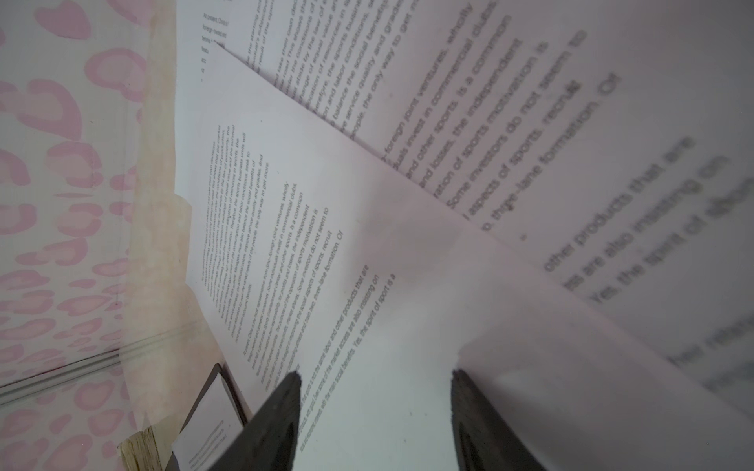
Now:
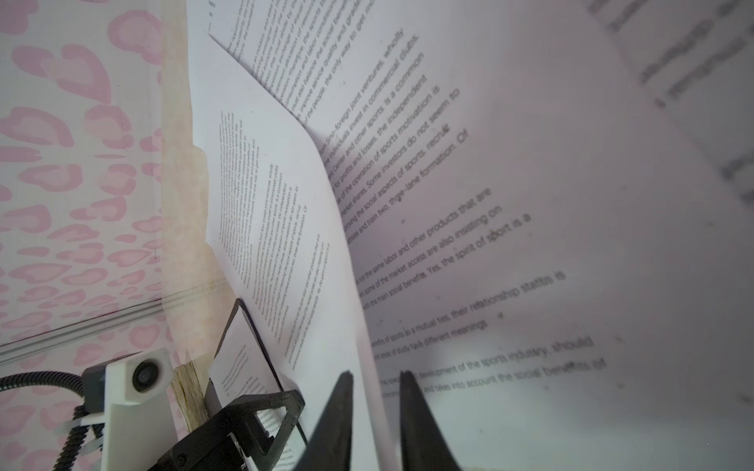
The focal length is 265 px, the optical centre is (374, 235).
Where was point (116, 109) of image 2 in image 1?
[86, 146]
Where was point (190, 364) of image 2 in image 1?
[148, 430]
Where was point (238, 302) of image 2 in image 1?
[218, 368]
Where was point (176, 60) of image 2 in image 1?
[160, 99]
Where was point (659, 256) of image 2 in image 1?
out of view
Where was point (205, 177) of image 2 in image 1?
[185, 223]
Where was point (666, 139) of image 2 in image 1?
out of view
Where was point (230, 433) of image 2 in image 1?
out of view
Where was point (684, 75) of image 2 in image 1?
out of view
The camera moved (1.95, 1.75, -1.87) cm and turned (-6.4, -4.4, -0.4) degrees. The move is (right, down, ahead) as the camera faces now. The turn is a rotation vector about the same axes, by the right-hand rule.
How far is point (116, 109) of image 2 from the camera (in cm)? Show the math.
Same point in image 1: (86, 146)
Lens distortion: small
With the camera's turn undone = (86, 146) rotated by (6.4, 4.4, 0.4) degrees = (117, 118)
Shift in y = 118 − 109 = 9 px, too small to triangulate
Depth by eye ≈ 36.9 cm
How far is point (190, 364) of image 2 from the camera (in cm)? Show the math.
Same point in image 1: (148, 430)
Lens distortion: small, but non-square pixels can throw off triangulation
Depth by eye ≈ 59.6 cm
